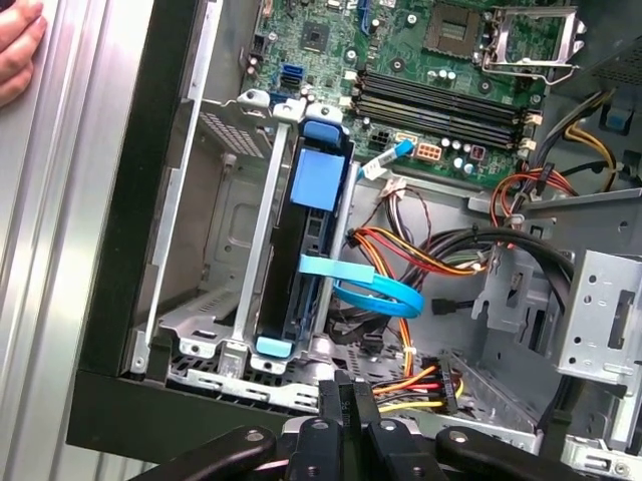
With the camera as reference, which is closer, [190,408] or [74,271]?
[190,408]

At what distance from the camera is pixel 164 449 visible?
0.175 meters

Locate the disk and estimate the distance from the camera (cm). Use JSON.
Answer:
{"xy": [301, 252], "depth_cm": 19.2}

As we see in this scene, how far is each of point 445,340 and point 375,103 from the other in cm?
21.0

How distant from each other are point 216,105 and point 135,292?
94 millimetres

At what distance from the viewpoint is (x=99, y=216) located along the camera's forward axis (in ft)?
1.133

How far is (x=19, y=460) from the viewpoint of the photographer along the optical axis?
0.351 meters

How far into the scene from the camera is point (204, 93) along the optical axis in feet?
0.588

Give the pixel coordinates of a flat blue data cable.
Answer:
(376, 290)

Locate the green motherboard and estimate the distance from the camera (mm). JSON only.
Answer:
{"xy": [430, 60], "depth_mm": 325}

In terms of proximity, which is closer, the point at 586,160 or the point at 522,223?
the point at 522,223

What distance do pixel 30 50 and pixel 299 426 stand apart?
1.244ft

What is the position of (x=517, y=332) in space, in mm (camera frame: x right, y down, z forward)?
(144, 64, 290)

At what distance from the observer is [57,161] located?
343mm

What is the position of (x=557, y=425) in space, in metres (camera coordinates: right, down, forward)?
(0.109, 0.083, 0.181)

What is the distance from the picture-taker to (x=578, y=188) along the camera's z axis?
339mm

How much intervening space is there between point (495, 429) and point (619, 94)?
29.2 centimetres

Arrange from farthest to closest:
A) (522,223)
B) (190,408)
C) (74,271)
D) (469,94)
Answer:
1. (74,271)
2. (469,94)
3. (522,223)
4. (190,408)

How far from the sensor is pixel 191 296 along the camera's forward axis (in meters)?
0.307

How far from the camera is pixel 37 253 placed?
13.57 inches
